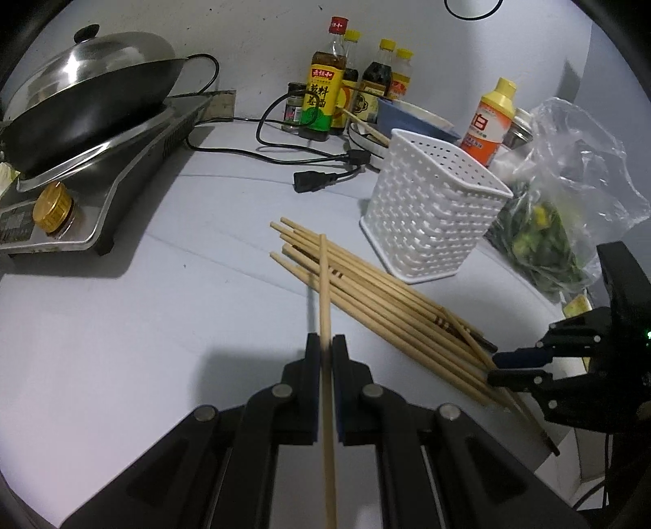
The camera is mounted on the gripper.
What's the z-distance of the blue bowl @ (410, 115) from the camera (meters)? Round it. Relative to the camera, the blue bowl @ (410, 115) sits at a depth of 0.30 meters.
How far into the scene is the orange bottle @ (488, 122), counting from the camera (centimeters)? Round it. The orange bottle @ (488, 122) is at a depth of 23 centimeters.
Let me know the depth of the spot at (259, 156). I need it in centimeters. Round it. The spot at (259, 156) has a depth from the camera of 34 centimeters.
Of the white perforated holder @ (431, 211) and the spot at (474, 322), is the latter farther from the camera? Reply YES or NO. YES
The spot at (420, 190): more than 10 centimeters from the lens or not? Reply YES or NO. YES
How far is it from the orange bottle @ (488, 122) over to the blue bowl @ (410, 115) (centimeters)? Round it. Measured point to point, the orange bottle @ (488, 122) and the blue bowl @ (410, 115) are 12 centimeters apart.
